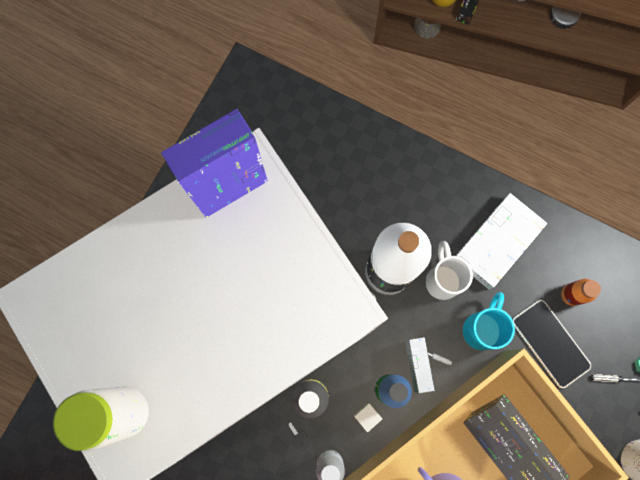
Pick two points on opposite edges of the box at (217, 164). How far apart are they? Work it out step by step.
True size ≈ 9.0 cm
Endpoints: (182, 185), (256, 141)
Size in pixels = √((256 - 182)² + (185 - 141)²) = 86 px
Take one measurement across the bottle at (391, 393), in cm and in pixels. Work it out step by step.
True size ≈ 5.3 cm
Endpoints: (386, 404), (400, 376)
Size in pixels = √((400 - 386)² + (404 - 376)²) = 31 px
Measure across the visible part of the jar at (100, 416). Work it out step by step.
True size ≈ 5.8 cm
Endpoints: (91, 389), (109, 443)
Size in pixels = √((109 - 91)² + (443 - 389)²) = 57 px
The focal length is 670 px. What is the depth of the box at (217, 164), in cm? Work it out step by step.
Distance = focal length × true size / size in pixels = 670 × 9.0 / 86 = 70.1 cm
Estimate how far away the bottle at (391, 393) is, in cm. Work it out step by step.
Distance = focal length × true size / size in pixels = 670 × 5.3 / 31 = 114.5 cm
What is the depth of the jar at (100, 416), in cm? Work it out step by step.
Distance = focal length × true size / size in pixels = 670 × 5.8 / 57 = 68.2 cm
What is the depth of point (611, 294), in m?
1.265
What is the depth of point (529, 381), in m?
1.206
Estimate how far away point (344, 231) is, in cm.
129.0
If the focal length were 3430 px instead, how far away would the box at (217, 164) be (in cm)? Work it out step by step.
Distance = focal length × true size / size in pixels = 3430 × 9.0 / 86 = 359.0 cm
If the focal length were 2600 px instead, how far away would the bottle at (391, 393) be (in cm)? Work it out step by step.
Distance = focal length × true size / size in pixels = 2600 × 5.3 / 31 = 444.5 cm
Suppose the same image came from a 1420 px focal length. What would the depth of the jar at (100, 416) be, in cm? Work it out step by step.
Distance = focal length × true size / size in pixels = 1420 × 5.8 / 57 = 144.5 cm
